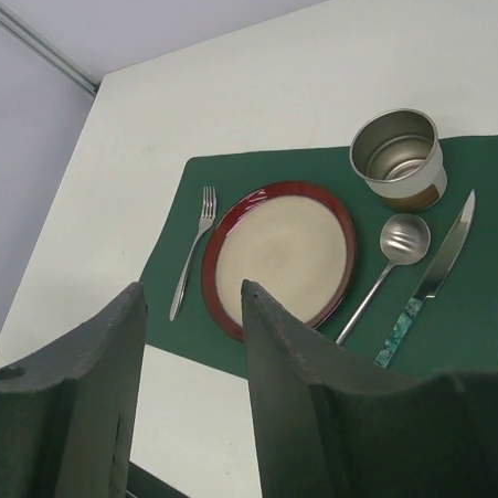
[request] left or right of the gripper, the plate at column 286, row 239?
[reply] right
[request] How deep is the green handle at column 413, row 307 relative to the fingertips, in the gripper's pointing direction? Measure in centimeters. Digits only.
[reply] 12.4
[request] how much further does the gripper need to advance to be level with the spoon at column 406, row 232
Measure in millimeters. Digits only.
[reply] 187
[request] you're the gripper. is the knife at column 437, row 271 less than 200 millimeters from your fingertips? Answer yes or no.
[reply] no
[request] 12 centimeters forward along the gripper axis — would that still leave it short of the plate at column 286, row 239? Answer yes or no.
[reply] yes
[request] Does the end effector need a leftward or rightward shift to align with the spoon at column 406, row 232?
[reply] right
